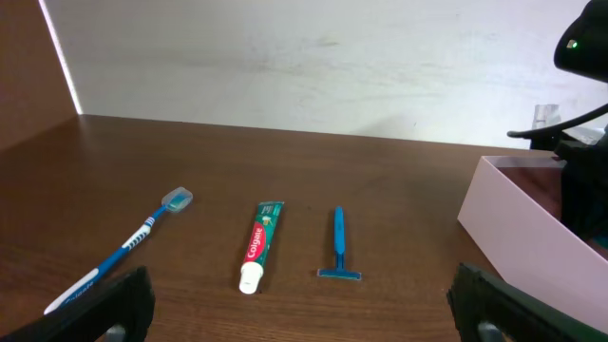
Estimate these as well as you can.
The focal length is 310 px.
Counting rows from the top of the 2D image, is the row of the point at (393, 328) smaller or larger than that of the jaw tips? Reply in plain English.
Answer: The row number is larger for the point at (393, 328).
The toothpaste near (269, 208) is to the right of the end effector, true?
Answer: no
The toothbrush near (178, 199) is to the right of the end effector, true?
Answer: no
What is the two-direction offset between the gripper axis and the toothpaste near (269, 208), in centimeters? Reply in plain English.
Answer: The in-plane displacement from the gripper axis to the toothpaste near (269, 208) amounts to 4.3 centimeters to the left and 13.8 centimeters down.
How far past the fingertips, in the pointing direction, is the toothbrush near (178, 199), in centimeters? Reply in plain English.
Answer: The toothbrush near (178, 199) lies ahead of the gripper tips, along the gripper axis, by 27.1 centimeters.
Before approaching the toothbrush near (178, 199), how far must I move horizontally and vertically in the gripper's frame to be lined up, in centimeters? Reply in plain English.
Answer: To line the gripper up with the toothbrush near (178, 199) in its own frame, it should move 16.3 centimeters to the left and 13.5 centimeters down.
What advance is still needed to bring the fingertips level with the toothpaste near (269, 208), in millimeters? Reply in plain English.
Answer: The approach depth from the fingertips to the toothpaste near (269, 208) is about 255 millimeters.
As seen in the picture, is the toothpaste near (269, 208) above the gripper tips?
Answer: Yes.
